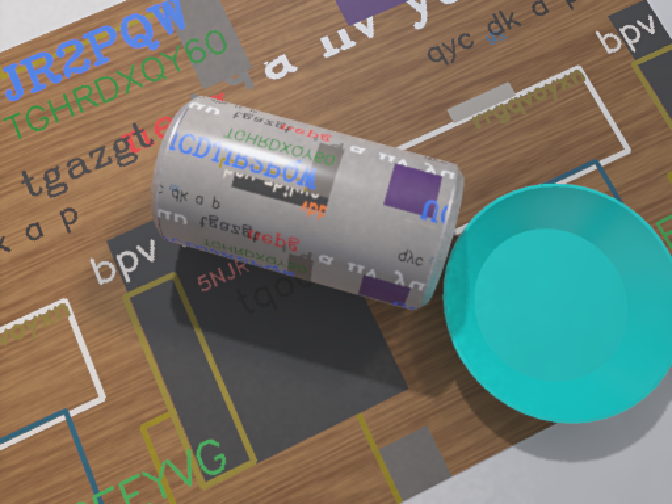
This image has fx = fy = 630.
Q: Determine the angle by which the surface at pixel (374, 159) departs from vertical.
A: approximately 58°
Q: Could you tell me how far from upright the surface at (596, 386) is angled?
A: approximately 45°
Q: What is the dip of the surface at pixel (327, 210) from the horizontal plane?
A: approximately 16°
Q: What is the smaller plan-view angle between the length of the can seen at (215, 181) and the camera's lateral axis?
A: approximately 16°
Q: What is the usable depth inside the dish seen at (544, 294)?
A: approximately 1.7 cm
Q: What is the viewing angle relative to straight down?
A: approximately 12°
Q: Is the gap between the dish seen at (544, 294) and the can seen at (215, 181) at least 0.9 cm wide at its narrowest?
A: no
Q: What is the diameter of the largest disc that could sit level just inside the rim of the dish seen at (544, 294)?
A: approximately 10.5 cm
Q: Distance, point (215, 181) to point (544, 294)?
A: approximately 16.3 cm
